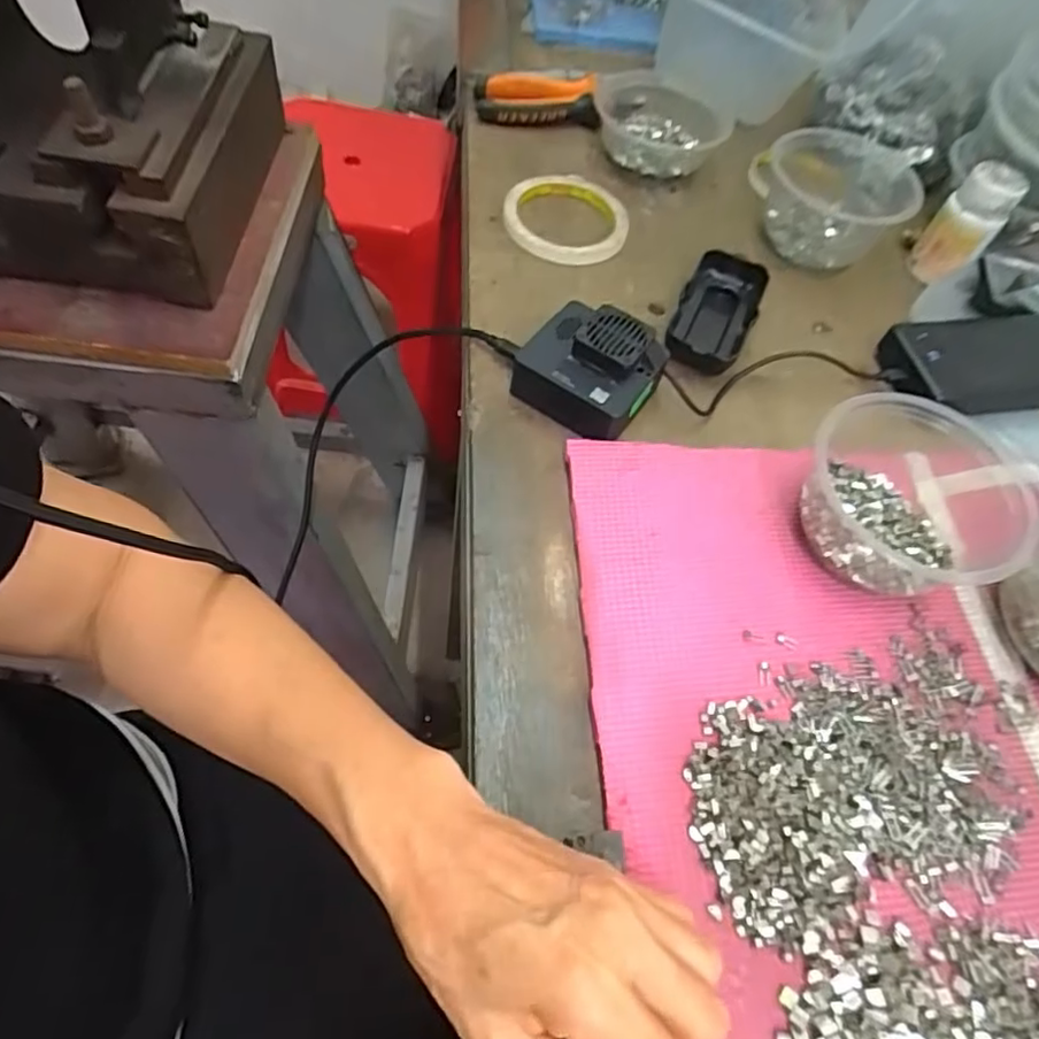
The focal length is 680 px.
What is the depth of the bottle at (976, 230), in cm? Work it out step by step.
Edge pixels: (1010, 166), (921, 283)
Physical size: about 11.3 cm
Size in pixels = sqrt((1010 - 921)^2 + (283 - 166)^2) = 147 px
Distance = focal length * physical size / size in pixels = 680 * 11.3 / 147 = 52.3 cm
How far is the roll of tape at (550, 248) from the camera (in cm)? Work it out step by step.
Edge pixels: (503, 220), (629, 220)
Physical size: about 10.0 cm
Size in pixels = 629 - 503 = 126 px
Distance = focal length * physical size / size in pixels = 680 * 10.0 / 126 = 54.0 cm
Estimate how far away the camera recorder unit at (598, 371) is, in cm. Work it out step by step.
Edge pixels: (535, 333), (647, 401)
Physical size: about 8.3 cm
Size in pixels = sqrt((647 - 535)^2 + (401 - 333)^2) = 131 px
Distance = focal length * physical size / size in pixels = 680 * 8.3 / 131 = 43.1 cm
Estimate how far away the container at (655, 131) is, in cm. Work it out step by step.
Edge pixels: (599, 124), (733, 124)
Physical size: about 11.8 cm
Size in pixels = 733 - 599 = 134 px
Distance = focal length * physical size / size in pixels = 680 * 11.8 / 134 = 59.9 cm
